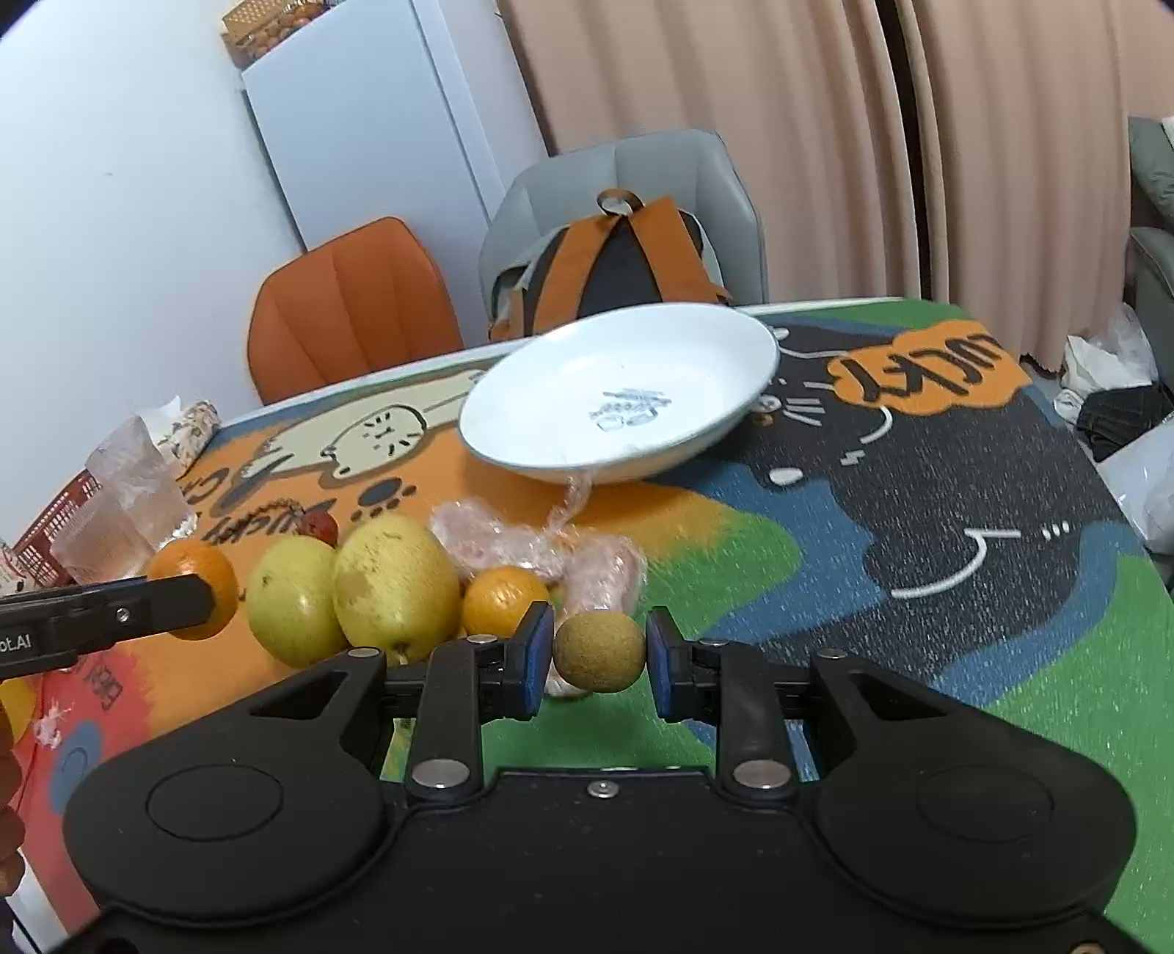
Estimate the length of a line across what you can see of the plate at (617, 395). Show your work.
Physical size ≈ 19.4 cm
Edge pixels: (465, 441), (777, 350)
Size in pixels = √((777 - 465)² + (441 - 350)²) = 325 px
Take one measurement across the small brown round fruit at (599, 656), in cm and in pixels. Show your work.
Physical size ≈ 2.0 cm
Edge pixels: (599, 610), (599, 692)
Size in pixels = 692 - 610 = 82 px
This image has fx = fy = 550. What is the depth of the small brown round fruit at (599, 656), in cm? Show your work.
Distance from the camera = focal length × physical size / size in pixels = 550 × 2.0 / 82 = 13.4 cm
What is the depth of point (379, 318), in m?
1.07
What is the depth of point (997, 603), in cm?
18.1
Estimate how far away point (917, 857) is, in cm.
3.8
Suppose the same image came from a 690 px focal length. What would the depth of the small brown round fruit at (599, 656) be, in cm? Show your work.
Distance from the camera = focal length × physical size / size in pixels = 690 × 2.0 / 82 = 16.8 cm
